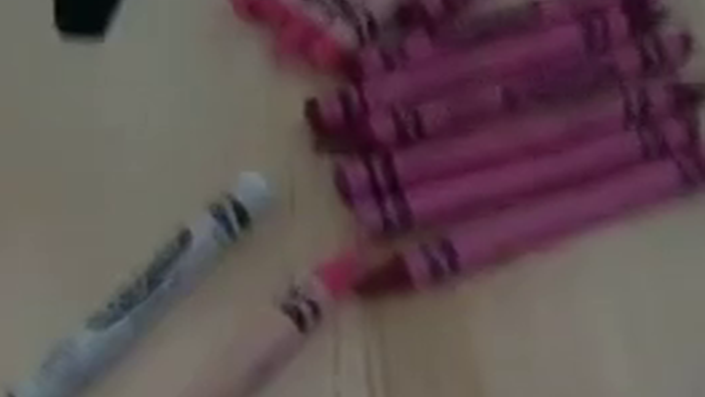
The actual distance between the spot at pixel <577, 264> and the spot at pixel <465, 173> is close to 1.2in.
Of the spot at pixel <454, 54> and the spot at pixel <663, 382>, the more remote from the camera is the spot at pixel <454, 54>.
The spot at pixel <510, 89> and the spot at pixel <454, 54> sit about 0.6in from each other.
